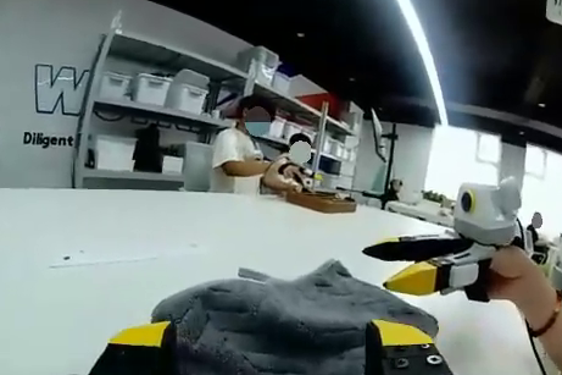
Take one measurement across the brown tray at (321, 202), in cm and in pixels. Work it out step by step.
True span ≈ 37.5 cm
Edge pixels: (286, 200), (356, 206)
Apparent span = sqrt((356 - 286)^2 + (206 - 200)^2) = 70 px
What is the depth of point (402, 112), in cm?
489.3
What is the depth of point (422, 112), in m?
4.64
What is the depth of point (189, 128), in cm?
272.4
